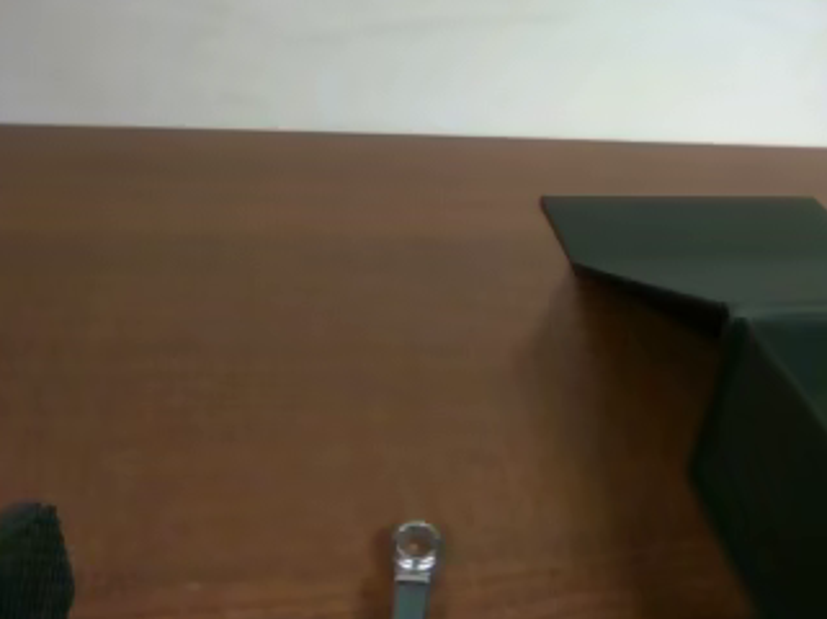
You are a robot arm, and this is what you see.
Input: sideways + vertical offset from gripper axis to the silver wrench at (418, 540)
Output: The in-plane displacement from the gripper axis to the silver wrench at (418, 540) amounts to 0.7 in left and 6.3 in down.
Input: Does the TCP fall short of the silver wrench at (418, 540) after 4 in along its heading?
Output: yes
